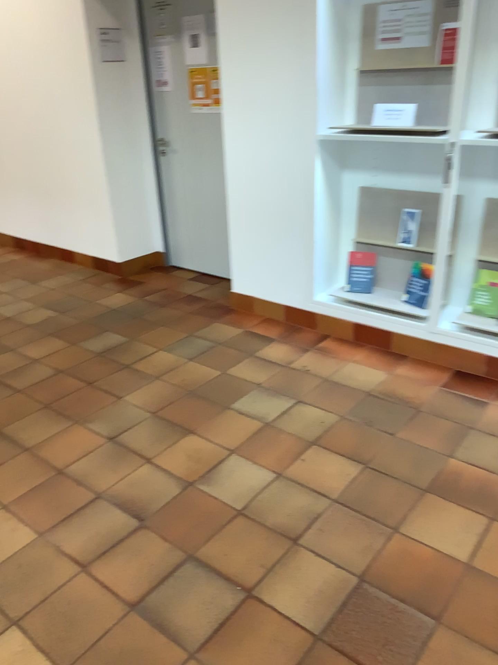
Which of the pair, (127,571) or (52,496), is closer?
(127,571)

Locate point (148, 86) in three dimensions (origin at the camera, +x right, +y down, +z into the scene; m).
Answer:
(-0.74, -1.77, 4.09)

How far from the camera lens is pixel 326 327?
3400 millimetres

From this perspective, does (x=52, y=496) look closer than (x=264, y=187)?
Yes

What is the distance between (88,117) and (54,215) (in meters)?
0.96

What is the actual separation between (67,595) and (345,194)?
2578 mm

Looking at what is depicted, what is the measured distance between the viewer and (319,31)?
3.00 meters

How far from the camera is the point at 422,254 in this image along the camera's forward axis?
10.4ft

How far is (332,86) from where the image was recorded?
3.12m

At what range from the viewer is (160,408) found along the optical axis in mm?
2713

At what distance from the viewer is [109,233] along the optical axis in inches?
175

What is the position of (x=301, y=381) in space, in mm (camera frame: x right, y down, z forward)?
(279, 298, 2902)

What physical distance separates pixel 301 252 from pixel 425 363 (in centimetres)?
100

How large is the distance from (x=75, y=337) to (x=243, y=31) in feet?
6.68

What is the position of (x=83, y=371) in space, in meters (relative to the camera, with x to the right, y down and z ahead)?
(-0.92, 0.26, 3.07)

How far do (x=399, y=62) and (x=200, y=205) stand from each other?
5.90 ft

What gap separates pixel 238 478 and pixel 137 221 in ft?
9.55

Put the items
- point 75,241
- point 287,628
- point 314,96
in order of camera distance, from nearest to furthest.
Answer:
1. point 287,628
2. point 314,96
3. point 75,241

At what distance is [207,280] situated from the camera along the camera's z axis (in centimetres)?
434

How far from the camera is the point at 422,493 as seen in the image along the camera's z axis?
2098mm

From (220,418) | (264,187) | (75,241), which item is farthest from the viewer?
(75,241)

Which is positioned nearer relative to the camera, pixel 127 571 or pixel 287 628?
pixel 287 628

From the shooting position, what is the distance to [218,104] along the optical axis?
3.74 metres
